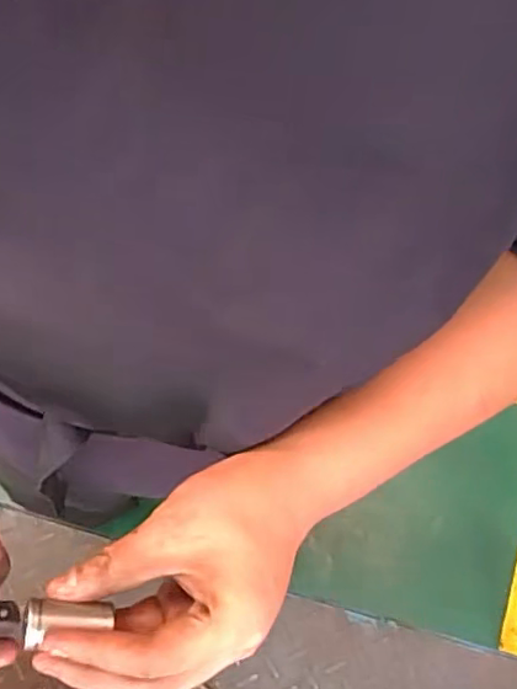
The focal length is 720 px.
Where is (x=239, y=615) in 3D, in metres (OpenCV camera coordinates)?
(-0.008, 0.118, 0.293)

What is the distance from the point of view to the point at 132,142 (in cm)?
24.9

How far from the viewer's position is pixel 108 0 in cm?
21.5

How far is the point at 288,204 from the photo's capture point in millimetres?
246

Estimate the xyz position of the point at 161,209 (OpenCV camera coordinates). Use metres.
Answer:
(-0.034, -0.045, 0.266)

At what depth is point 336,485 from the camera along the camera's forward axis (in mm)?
357

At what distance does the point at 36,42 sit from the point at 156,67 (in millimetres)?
35

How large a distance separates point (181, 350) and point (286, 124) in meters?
0.117

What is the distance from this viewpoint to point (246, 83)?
0.223 m

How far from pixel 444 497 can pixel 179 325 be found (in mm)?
1335

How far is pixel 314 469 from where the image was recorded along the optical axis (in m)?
0.350

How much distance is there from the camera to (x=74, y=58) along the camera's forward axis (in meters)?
0.230

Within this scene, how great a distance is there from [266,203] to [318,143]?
0.096 feet

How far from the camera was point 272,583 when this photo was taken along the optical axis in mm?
311

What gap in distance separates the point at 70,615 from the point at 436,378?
210 mm

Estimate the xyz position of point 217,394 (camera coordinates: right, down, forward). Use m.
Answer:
(-0.019, 0.025, 0.329)

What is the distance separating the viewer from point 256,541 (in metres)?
0.315
